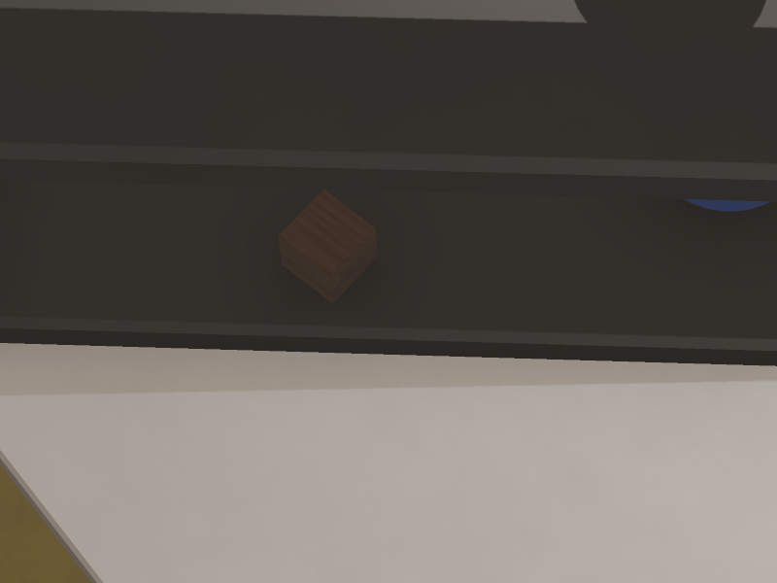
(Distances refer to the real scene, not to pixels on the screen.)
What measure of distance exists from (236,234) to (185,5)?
0.149 m

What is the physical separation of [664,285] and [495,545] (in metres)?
0.133

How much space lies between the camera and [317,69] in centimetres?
71.0

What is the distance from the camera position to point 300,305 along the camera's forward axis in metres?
0.833

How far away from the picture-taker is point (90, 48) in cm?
71.4

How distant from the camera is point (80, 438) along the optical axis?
32.50 inches

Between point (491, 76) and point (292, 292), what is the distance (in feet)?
0.553

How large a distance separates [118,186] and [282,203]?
72 millimetres

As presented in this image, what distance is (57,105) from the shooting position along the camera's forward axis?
70.4 centimetres

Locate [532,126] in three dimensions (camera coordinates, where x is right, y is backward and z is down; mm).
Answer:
(51, -699, -58)

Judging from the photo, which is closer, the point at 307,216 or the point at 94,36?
the point at 94,36

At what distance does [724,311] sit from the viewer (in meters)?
0.830

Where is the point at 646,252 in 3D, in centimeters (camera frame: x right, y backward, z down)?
(11.0, -84.2, -1.7)

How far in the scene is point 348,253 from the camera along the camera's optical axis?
81.1cm

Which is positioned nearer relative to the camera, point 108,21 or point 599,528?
point 108,21

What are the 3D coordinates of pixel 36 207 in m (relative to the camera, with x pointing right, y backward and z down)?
(-0.152, -0.854, -0.036)

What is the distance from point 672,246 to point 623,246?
21 millimetres

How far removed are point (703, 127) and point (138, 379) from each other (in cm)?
27.5

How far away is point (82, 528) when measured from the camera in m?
0.809

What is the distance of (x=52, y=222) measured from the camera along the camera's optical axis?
85.1cm
